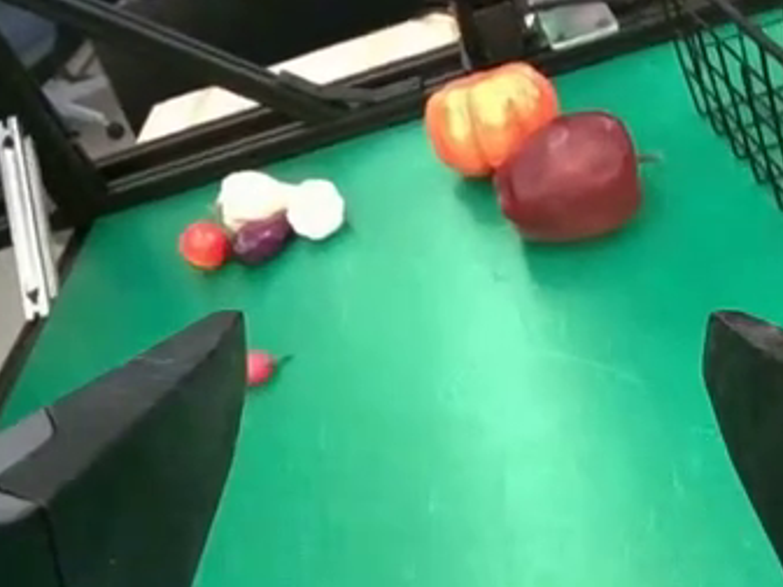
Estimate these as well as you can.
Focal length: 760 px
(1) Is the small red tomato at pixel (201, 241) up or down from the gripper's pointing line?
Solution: Down.
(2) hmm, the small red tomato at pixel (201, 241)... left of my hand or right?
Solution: Left.
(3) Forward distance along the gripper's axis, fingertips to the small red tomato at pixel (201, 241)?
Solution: Around 369mm.
